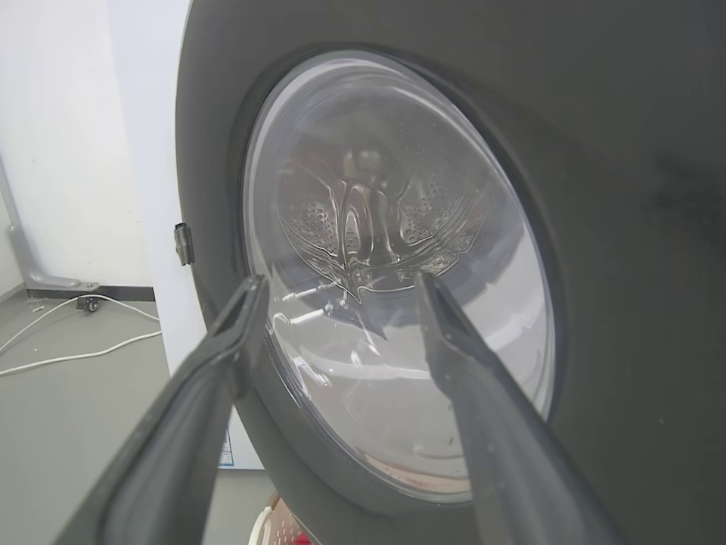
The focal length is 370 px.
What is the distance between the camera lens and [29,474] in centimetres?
62.7

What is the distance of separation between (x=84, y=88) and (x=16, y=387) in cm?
73.6

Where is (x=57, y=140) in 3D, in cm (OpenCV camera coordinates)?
(-81.3, -35.1, 92.9)

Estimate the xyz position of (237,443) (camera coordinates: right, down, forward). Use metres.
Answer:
(-0.202, 0.275, 0.597)

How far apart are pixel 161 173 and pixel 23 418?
2.342ft

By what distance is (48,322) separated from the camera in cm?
103.5

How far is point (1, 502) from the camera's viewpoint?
1.893 feet

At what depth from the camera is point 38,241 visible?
3.472 ft

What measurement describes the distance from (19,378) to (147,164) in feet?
2.633

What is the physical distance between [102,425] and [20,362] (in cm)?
36.5

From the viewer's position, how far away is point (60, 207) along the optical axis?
3.326 ft

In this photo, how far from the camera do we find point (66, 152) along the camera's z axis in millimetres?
944

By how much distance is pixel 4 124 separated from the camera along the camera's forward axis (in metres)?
0.904

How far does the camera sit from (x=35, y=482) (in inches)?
24.23

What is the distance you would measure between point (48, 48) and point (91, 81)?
0.118 meters

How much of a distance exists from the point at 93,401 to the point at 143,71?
744mm

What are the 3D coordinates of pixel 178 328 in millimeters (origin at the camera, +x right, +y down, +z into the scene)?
(-253, 77, 504)

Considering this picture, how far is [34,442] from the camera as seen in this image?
2.248ft
